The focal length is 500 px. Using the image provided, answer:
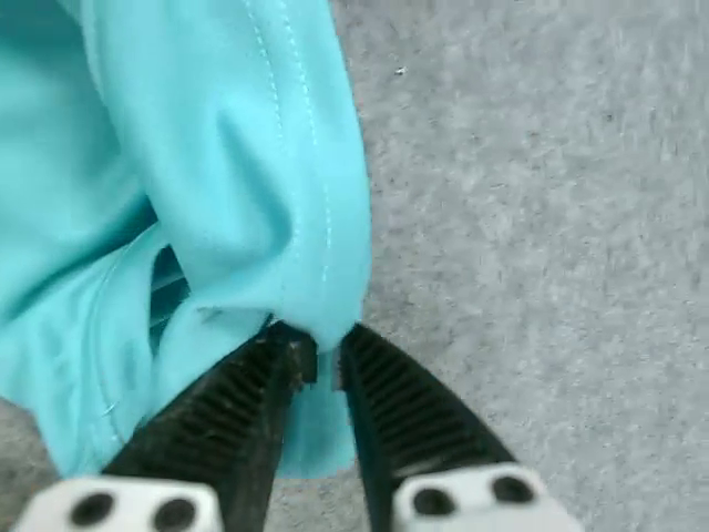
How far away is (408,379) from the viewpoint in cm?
10.7

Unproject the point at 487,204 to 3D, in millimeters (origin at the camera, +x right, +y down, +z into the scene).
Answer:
(60, -23, 217)

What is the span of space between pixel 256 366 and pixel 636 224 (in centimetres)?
22.0

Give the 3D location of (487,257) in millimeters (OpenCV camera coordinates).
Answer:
(62, -1, 223)

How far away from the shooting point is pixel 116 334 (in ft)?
0.480

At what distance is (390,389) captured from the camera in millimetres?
104

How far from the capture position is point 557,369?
0.255 metres

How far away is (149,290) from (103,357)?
23mm

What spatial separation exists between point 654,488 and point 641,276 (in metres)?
0.146

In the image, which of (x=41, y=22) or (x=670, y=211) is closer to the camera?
(x=41, y=22)

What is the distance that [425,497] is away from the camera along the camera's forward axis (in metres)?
0.077

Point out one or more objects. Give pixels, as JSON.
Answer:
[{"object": "teal shirt", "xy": [199, 167]}]

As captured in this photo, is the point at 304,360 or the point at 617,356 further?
the point at 617,356

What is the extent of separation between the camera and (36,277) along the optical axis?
14.7cm

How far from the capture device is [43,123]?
0.143m

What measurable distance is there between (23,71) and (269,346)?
0.103 metres

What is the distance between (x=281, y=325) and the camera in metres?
0.127

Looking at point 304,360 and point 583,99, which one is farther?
point 583,99
